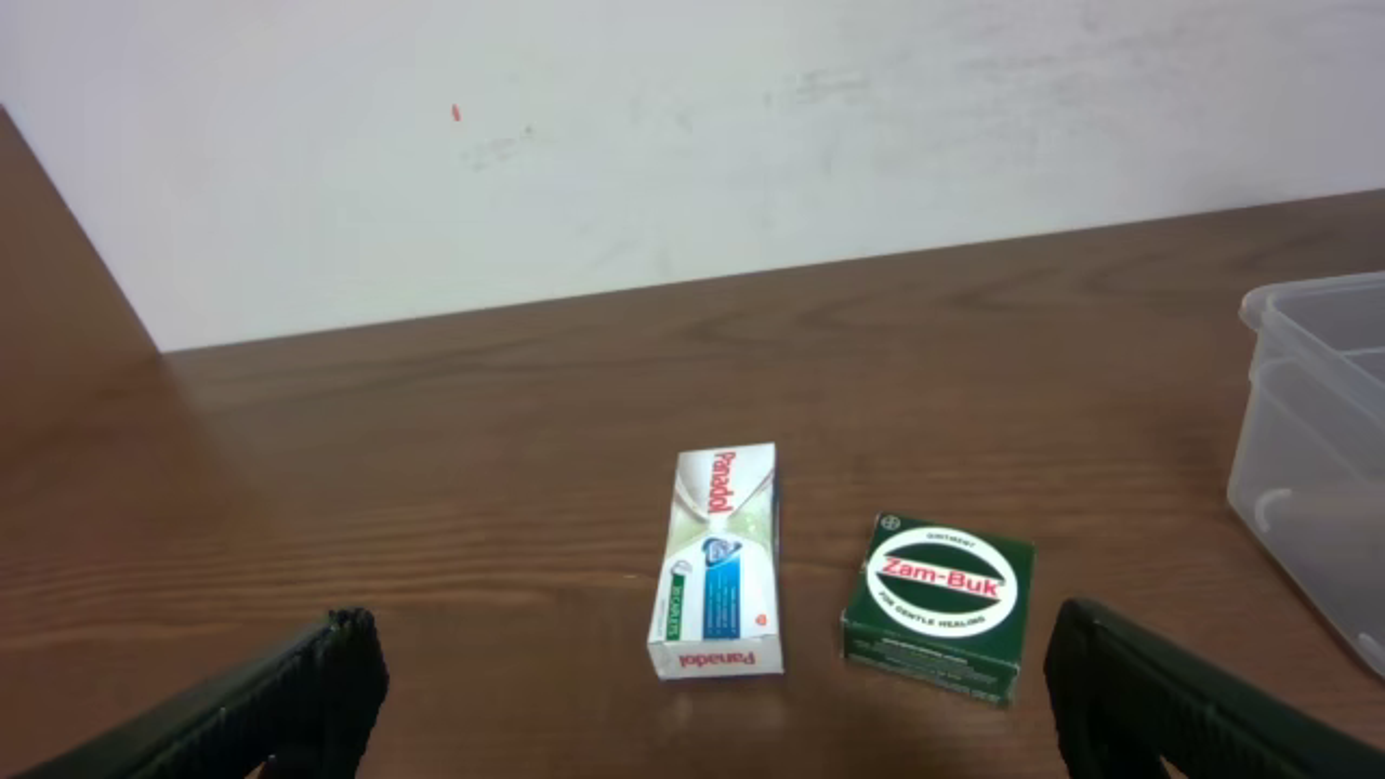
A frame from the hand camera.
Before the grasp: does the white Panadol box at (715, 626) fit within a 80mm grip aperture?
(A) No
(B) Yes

B

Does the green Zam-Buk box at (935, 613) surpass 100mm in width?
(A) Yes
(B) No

B

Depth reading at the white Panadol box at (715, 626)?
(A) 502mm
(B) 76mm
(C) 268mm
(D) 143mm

C

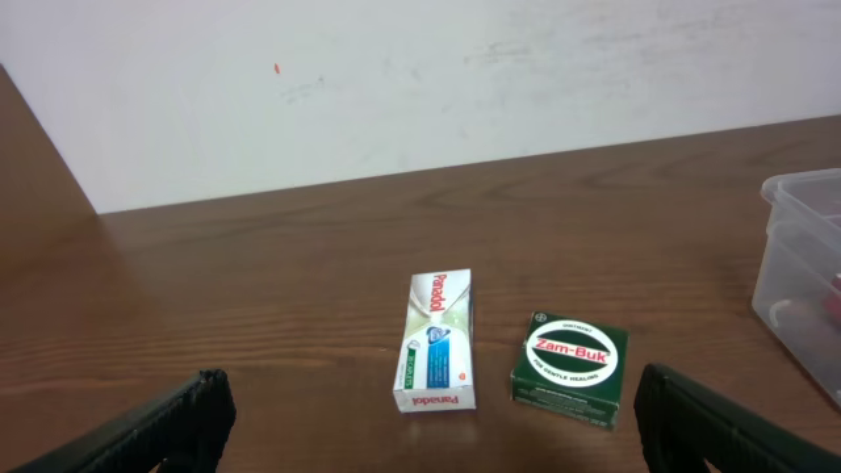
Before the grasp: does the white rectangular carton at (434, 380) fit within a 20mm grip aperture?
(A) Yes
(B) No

B

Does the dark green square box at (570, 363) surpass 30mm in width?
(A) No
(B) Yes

B

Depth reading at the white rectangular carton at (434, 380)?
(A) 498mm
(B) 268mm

B

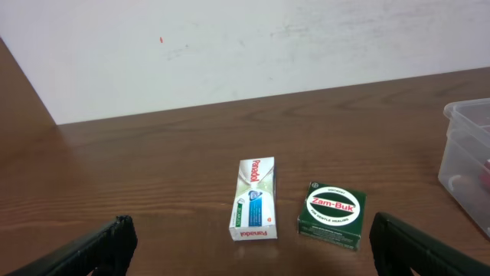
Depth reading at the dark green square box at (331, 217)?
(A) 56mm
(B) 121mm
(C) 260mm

C

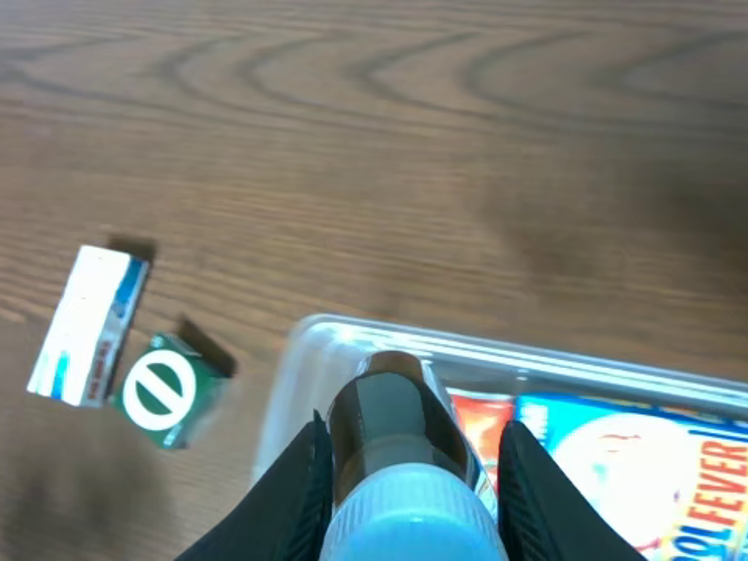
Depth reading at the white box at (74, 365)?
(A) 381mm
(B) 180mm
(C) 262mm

A

